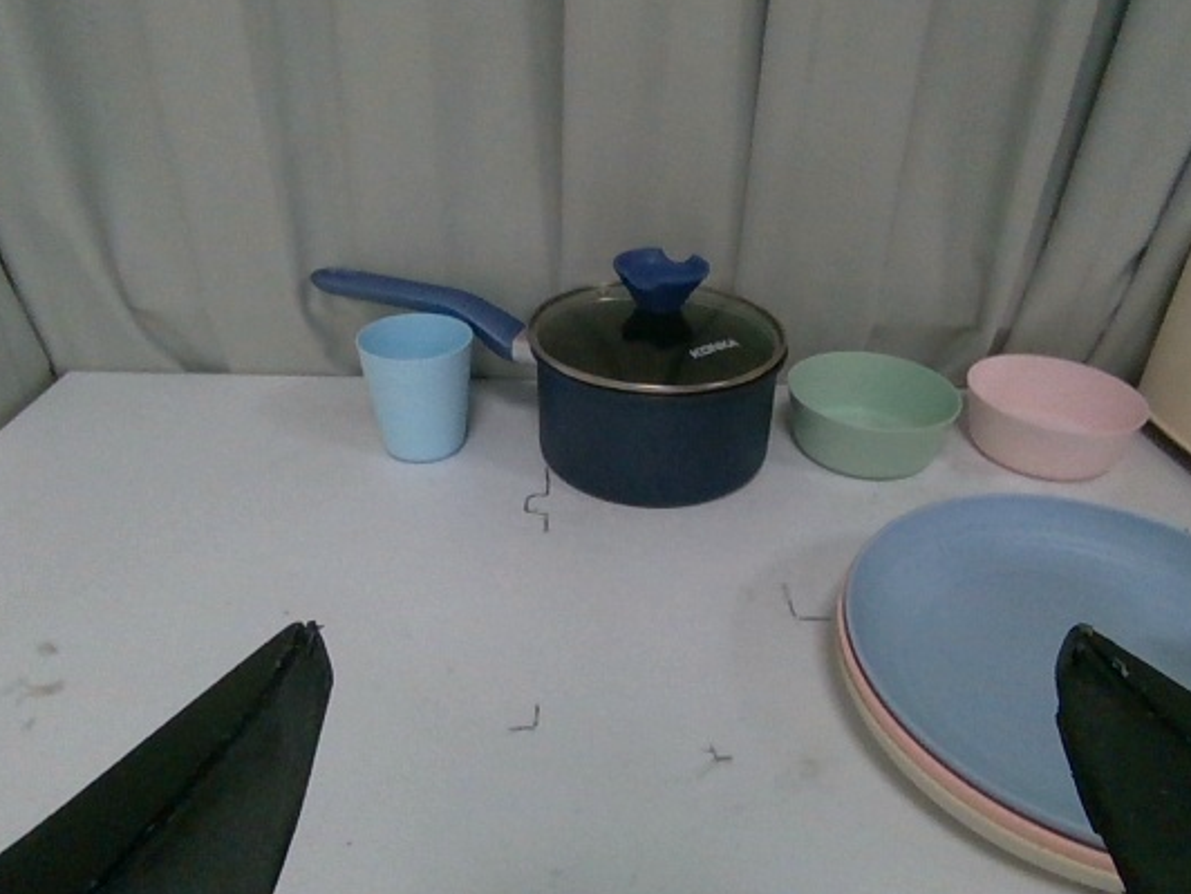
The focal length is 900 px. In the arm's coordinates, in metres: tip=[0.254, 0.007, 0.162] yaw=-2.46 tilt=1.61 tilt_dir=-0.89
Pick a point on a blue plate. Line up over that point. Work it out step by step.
Blue plate: pixel (968, 592)
Going straight down, the gripper lands: below the picture
Gap right in the picture ≈ 0.208 m
Gap up in the picture ≈ 0.313 m
Picture right, in the arm's axes = (cos(yaw), sin(yaw)) = (cos(-2.46), sin(-2.46)) = (-0.777, -0.630)
Picture up, in the arm's axes = (-sin(yaw), cos(yaw)) = (0.630, -0.777)
Move = gap right * picture right + gap up * picture up = 0.208 * (-0.777, -0.630) + 0.313 * (0.630, -0.777) = (0.036, -0.374) m
Goal = tip + move = (0.254, 0.007) + (0.036, -0.374) = (0.290, -0.367) m
Length of the move = sqrt(0.036^2 + (-0.374)^2) = 0.376 m
Lined up before the move (within 0.02 m)? 0.376 >= 0.02, so no
